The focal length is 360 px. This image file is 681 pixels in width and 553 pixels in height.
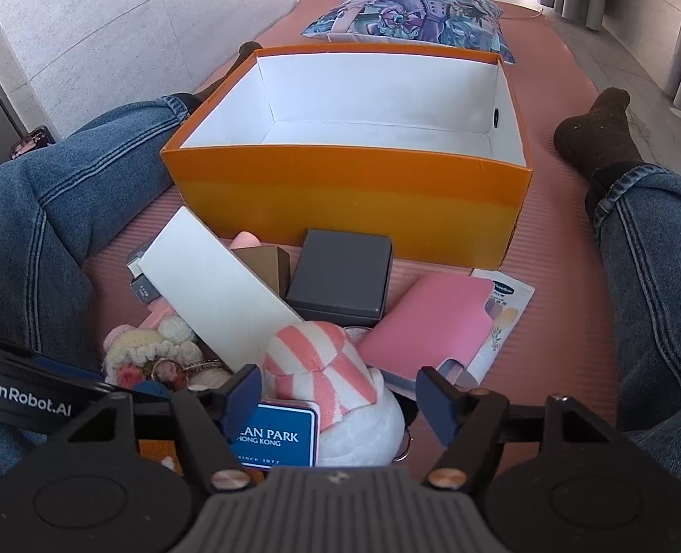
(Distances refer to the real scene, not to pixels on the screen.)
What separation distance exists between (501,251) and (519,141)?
91 mm

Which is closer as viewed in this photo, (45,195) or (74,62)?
(45,195)

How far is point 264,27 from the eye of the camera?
0.79 metres

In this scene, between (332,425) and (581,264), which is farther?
(581,264)

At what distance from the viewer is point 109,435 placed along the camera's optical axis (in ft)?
0.23

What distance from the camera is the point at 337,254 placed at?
0.978 ft

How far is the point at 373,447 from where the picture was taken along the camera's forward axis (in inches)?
7.13

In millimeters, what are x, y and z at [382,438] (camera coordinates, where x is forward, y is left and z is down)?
(185, -23, 87)

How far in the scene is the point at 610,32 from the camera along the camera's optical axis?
29.49 inches

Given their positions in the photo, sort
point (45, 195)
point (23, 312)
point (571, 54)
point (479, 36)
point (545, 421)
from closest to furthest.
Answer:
point (545, 421)
point (23, 312)
point (45, 195)
point (479, 36)
point (571, 54)

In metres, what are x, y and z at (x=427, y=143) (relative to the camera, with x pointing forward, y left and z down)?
(0.421, -0.105, -0.162)

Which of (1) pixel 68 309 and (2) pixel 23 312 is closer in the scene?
(2) pixel 23 312

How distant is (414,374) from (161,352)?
0.16 m

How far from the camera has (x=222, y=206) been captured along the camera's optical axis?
12.81 inches

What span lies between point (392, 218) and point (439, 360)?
0.12m

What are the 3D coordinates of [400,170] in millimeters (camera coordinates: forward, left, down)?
(248, -41, -73)

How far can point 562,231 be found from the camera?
326 mm

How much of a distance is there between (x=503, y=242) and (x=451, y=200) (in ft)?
0.20

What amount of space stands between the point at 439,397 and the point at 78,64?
575 millimetres

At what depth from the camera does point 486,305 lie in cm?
24.8

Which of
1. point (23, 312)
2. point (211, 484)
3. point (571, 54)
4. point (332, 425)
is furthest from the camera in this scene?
point (571, 54)

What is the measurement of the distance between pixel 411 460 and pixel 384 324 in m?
0.10

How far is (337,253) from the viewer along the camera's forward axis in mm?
298
